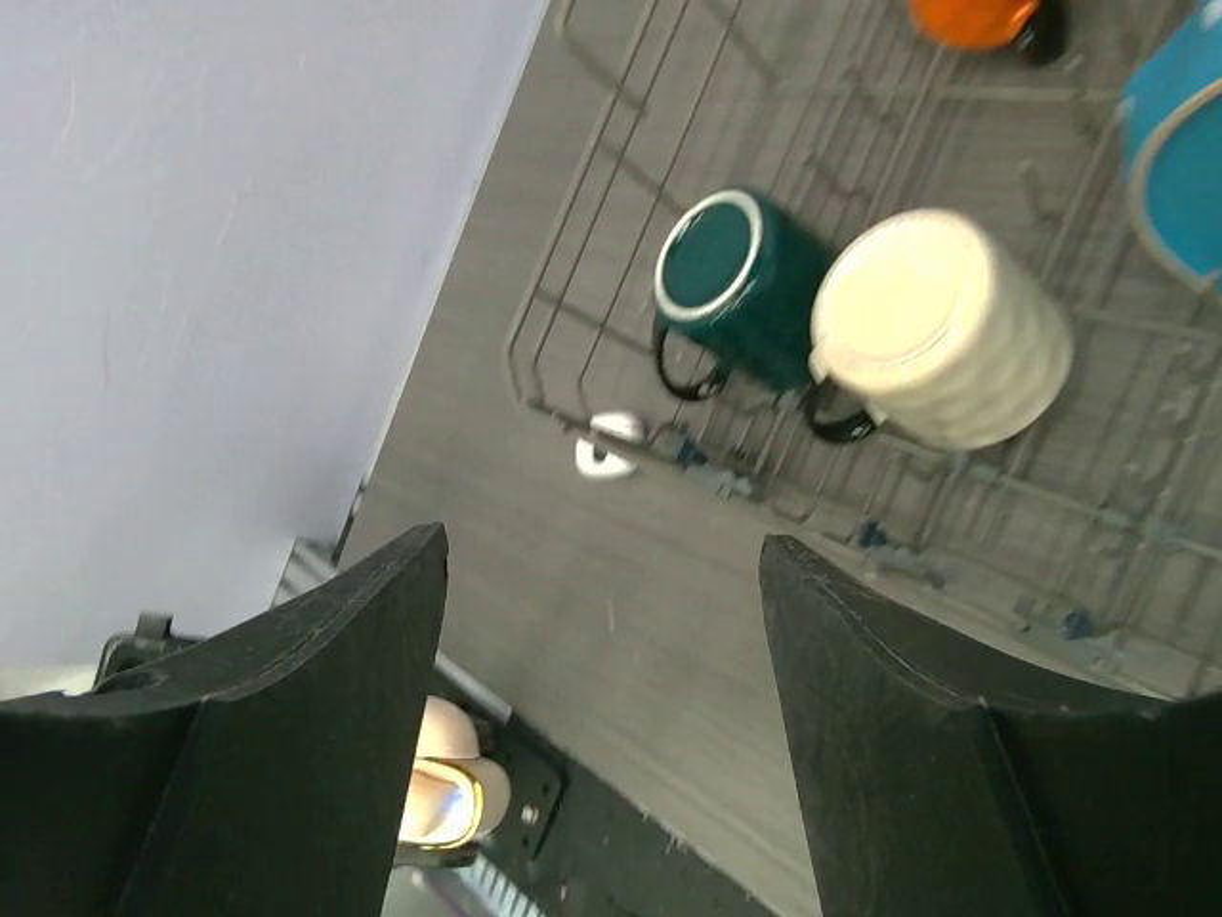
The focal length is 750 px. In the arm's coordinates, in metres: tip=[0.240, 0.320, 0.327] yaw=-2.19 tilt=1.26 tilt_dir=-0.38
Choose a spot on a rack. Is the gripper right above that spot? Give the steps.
Rack: pixel (1075, 533)
Where the gripper would land: (965, 639)
Gap right in the image ≈ 0.057 m
Gap up in the image ≈ 0.047 m
Image right, in the arm's axes = (cos(yaw), sin(yaw)) = (cos(-2.19), sin(-2.19)) = (-0.580, -0.814)
Image up, in the arm's axes = (-sin(yaw), cos(yaw)) = (0.814, -0.580)
Move = gap right * image right + gap up * image up = 0.057 * (-0.580, -0.814) + 0.047 * (0.814, -0.580) = (0.005, -0.074) m
Goal = tip + move = (0.240, 0.320) + (0.005, -0.074) = (0.245, 0.246) m
Distance to move = sqrt(0.005^2 + (-0.074)^2) = 0.074 m
Lined up (within 0.02 m)? 0.074 >= 0.02, so no
